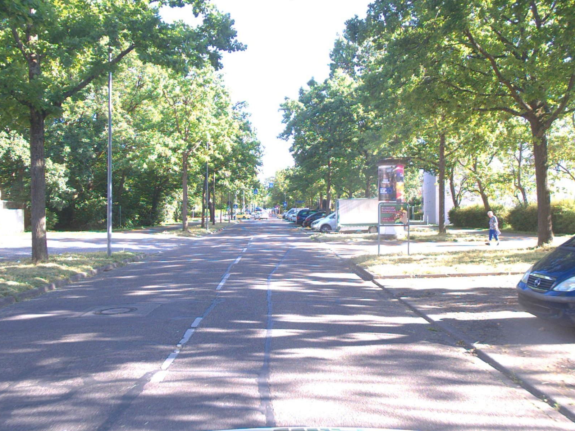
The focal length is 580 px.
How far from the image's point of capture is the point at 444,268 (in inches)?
565

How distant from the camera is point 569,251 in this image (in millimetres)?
7932

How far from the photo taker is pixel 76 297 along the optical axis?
38.2 ft

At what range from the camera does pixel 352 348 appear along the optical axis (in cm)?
679

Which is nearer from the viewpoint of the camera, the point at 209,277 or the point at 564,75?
the point at 209,277

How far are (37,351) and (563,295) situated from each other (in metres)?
6.38

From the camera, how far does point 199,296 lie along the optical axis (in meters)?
10.9

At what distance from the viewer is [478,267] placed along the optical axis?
14510 mm

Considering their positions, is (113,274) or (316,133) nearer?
(113,274)

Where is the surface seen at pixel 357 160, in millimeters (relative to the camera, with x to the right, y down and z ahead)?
(5992, -4509, 49433)

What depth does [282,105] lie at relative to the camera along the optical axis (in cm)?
4657

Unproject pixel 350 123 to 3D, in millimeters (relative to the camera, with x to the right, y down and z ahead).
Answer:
(5409, -7523, 49811)

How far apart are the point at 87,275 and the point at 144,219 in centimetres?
4388

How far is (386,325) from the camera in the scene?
8304 mm

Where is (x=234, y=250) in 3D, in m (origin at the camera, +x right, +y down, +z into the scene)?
(-2.18, 1.38, 24.07)

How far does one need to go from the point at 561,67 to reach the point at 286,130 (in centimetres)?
3124

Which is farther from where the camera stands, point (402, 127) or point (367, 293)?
point (402, 127)

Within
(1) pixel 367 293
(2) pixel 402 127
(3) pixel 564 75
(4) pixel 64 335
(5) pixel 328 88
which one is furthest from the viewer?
(5) pixel 328 88

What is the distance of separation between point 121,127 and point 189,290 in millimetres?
39078

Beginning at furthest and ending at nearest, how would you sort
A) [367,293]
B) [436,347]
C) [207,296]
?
[367,293] > [207,296] > [436,347]

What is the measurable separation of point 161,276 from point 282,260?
16.3 feet

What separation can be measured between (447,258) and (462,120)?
11.7 metres

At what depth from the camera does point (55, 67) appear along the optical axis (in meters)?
19.8
